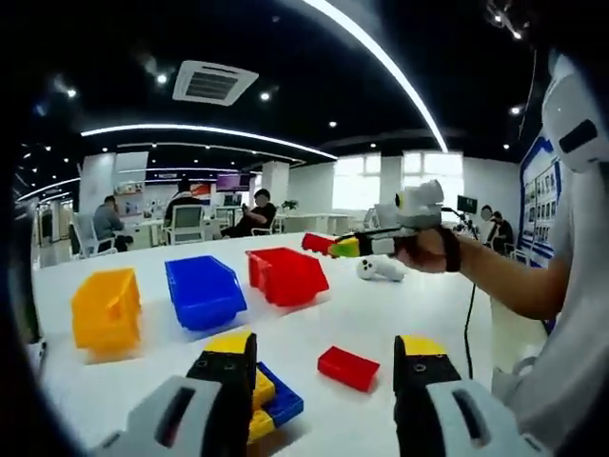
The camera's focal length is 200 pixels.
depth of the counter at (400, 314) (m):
0.339
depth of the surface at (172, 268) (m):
0.325
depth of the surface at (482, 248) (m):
0.233
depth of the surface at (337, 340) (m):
0.268
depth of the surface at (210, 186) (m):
5.335
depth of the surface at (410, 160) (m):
4.323
